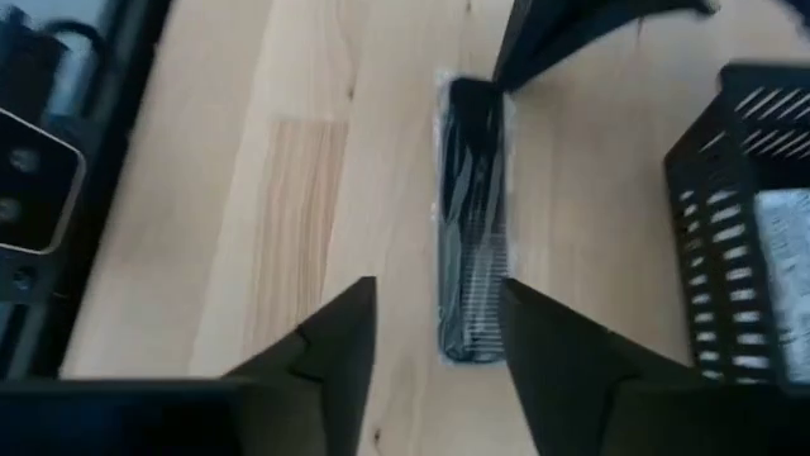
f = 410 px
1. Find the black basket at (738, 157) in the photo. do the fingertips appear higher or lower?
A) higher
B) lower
B) lower
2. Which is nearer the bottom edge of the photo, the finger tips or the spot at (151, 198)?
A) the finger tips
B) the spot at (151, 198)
A) the finger tips
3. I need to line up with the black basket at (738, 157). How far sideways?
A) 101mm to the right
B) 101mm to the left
A) 101mm to the right
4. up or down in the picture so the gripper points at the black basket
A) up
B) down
A) up
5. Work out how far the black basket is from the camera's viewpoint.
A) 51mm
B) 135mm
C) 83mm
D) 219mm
B) 135mm
